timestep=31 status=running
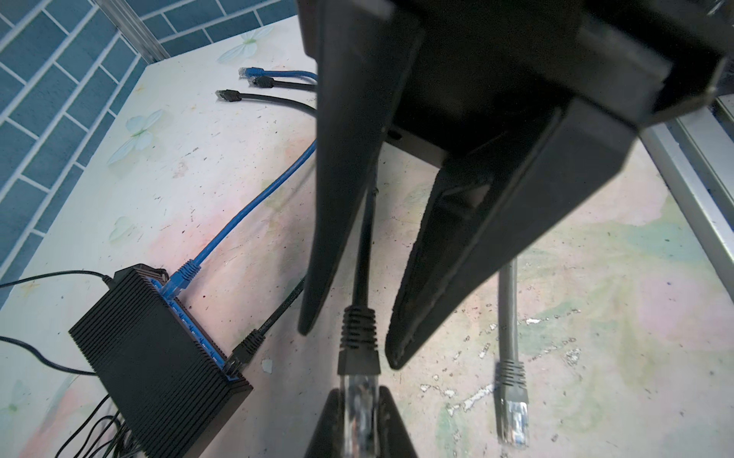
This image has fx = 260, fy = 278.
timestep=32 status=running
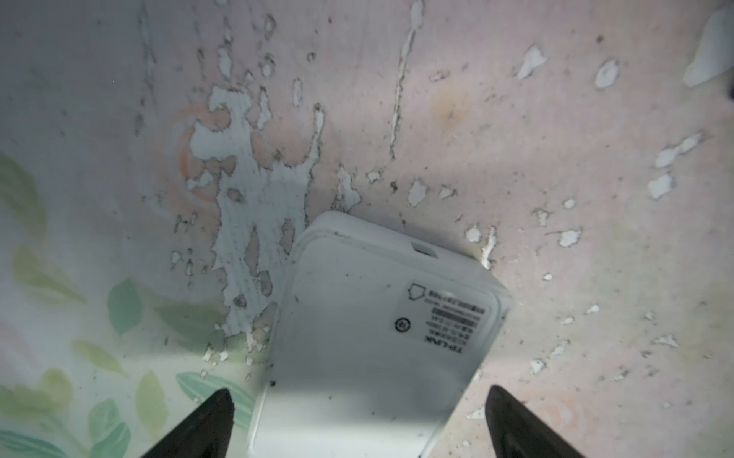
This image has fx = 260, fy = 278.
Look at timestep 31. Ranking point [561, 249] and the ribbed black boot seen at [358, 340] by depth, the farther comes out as point [561, 249].
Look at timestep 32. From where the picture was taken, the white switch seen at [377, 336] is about 8.8 centimeters away.
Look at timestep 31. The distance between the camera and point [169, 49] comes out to 58.0 centimeters.
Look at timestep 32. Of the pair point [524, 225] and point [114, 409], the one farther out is point [114, 409].
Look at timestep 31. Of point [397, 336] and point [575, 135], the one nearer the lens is point [575, 135].
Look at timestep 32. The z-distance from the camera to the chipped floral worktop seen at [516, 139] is 8.5 centimeters.
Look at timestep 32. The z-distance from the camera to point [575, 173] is 8.7 centimeters.
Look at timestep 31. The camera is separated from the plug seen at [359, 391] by 8.2 centimeters.
